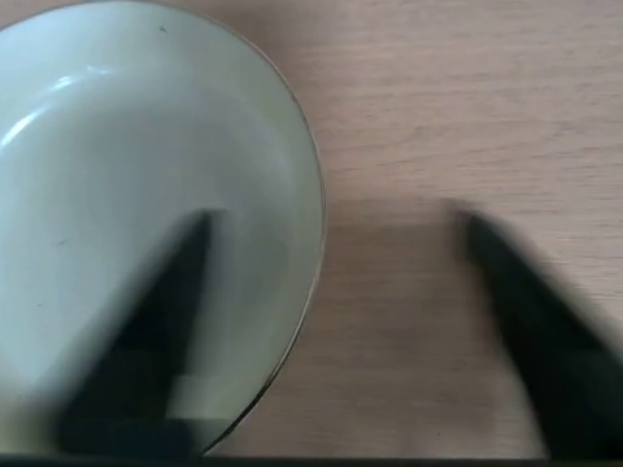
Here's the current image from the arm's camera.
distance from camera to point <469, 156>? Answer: Roughly 5.5 inches.
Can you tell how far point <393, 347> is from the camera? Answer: Roughly 5.0 inches.
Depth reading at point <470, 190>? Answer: Roughly 5.4 inches.
